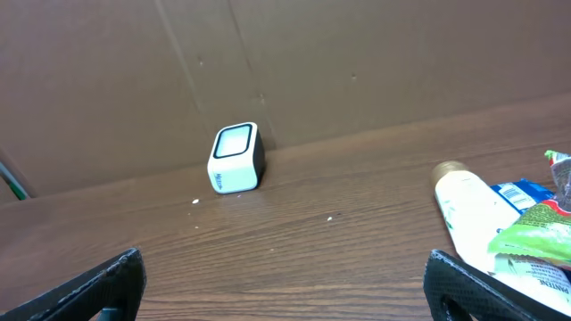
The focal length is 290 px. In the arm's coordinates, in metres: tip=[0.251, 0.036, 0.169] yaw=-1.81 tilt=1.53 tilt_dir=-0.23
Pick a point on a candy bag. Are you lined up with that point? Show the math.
Candy bag: at (536, 237)
Spot straight below the gripper: below the image
Offset right in the image ≈ 0.164 m
Offset up in the image ≈ 0.099 m
Image right, in the arm's axes = (cos(yaw), sin(yaw)) = (cos(-1.81), sin(-1.81)) = (-0.237, -0.972)
Image up, in the arm's axes = (-sin(yaw), cos(yaw)) = (0.972, -0.237)
Move = offset right × image right + offset up × image up = 0.164 × (-0.237, -0.972) + 0.099 × (0.972, -0.237) = (0.057, -0.183) m
Target = tip + move = (0.251, 0.036) + (0.057, -0.183) = (0.308, -0.147) m
Distance to move = √(0.057² + (-0.183)²) = 0.192 m
Lined up (within 0.02 m)? 0.192 ≥ 0.02, so no
